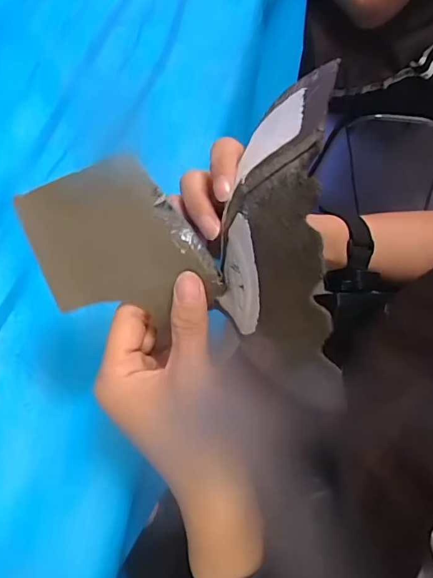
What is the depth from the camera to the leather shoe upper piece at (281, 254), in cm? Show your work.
Opposite edges: (309, 73), (313, 406)
Physical size across the line of sight ≈ 18.0 cm
Size in pixels = √((313 - 309)² + (406 - 73)²) = 333 px
Focal length ≈ 440 px
Depth = focal length · physical size / size in pixels = 440 · 18.0 / 333 = 23.8 cm
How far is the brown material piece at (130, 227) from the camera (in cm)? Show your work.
Opposite edges: (96, 162), (160, 318)
Physical size across the line of sight ≈ 9.8 cm
Size in pixels = √((160 - 96)² + (318 - 162)²) = 169 px
Depth = focal length · physical size / size in pixels = 440 · 9.8 / 169 = 25.5 cm
